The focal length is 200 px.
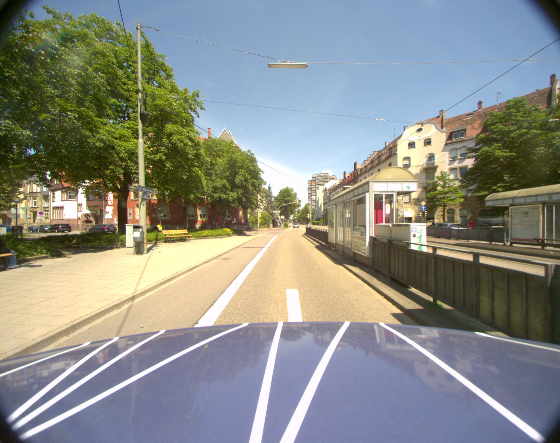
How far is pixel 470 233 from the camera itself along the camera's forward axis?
12.9 m

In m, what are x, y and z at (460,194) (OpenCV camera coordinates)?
(27.63, -4.55, 30.37)

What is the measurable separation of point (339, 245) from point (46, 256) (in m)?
11.4

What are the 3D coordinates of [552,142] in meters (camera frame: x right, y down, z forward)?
(20.20, -6.02, 14.62)

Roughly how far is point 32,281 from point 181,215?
30886 mm

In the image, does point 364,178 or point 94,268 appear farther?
point 364,178

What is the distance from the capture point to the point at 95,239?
37.3ft

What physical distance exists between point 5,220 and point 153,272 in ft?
280

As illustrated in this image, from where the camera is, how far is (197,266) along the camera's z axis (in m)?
7.42

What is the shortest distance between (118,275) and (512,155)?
29.6 m

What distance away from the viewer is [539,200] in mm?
8342

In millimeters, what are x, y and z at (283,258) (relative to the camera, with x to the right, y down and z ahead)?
(139, 1590, 9111)

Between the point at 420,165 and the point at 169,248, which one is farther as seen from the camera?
the point at 420,165

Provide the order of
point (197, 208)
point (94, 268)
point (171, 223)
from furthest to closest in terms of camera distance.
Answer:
1. point (197, 208)
2. point (171, 223)
3. point (94, 268)

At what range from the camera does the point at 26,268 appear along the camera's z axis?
6307mm

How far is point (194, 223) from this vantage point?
1394 inches

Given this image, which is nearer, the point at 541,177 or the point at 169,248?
the point at 169,248

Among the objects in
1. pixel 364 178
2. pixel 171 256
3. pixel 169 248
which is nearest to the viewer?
pixel 171 256

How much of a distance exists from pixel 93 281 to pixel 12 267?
2724mm

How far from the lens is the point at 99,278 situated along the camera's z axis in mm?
5517

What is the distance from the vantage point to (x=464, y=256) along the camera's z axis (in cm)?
905

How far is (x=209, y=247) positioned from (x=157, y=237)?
3.58m

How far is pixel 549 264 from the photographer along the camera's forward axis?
7375mm
